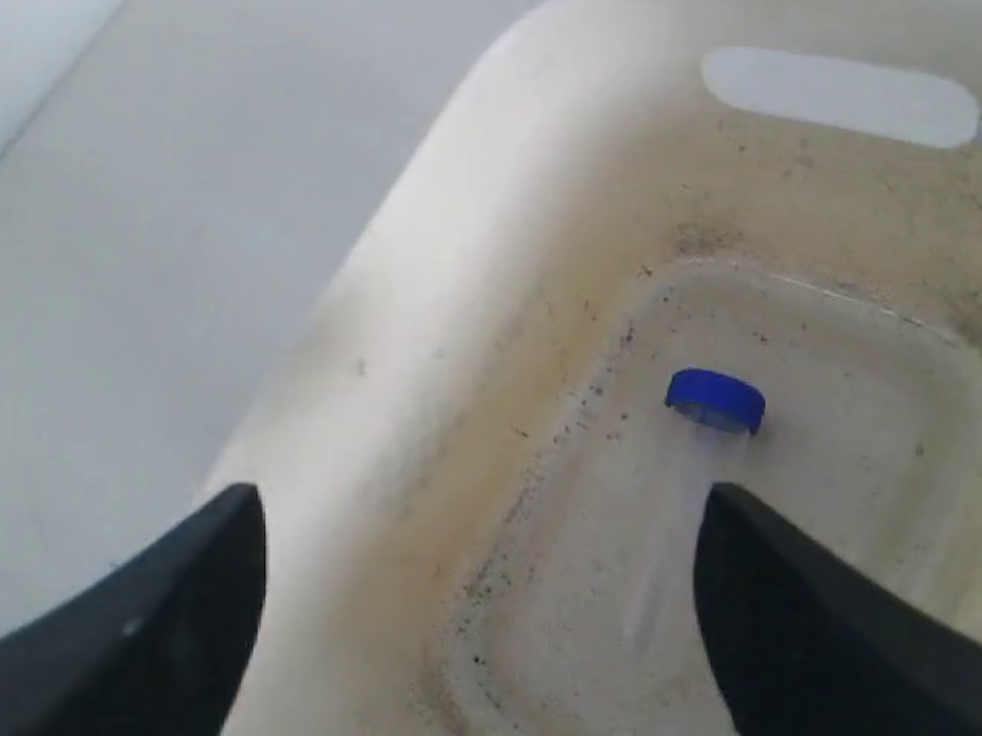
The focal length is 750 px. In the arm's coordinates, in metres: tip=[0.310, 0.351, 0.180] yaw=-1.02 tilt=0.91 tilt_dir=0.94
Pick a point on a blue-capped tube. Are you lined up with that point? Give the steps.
Blue-capped tube: at (717, 399)
Spot straight below the gripper: (702, 638)
Gap right in the picture ~ 0.017 m
Gap up in the picture ~ 0.083 m
Picture right, in the arm's axes = (cos(yaw), sin(yaw)) = (cos(-1.02), sin(-1.02)) = (0.523, -0.852)
Picture up, in the arm's axes = (-sin(yaw), cos(yaw)) = (0.852, 0.523)
Move = gap right * picture right + gap up * picture up = 0.017 * (0.523, -0.852) + 0.083 * (0.852, 0.523) = (0.080, 0.029) m
Target = tip + move = (0.310, 0.351) + (0.080, 0.029) = (0.390, 0.380) m
Distance to move = sqrt(0.080**2 + 0.029**2) = 0.085 m
Lined up (within 0.02 m)? 0.085 >= 0.02, so no
